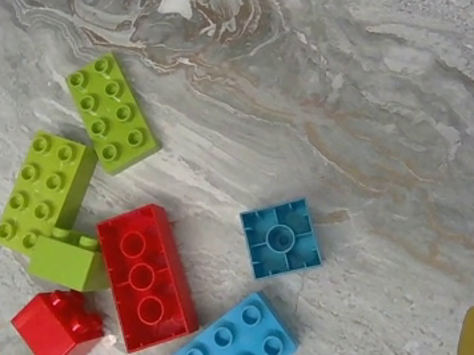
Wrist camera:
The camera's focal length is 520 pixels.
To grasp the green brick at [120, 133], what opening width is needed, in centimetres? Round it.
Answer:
approx. 3 cm
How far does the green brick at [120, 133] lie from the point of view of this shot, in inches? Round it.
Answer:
approx. 11 in
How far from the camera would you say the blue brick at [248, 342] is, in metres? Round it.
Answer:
approx. 0.23 m
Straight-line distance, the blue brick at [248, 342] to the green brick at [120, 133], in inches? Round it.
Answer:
approx. 5 in
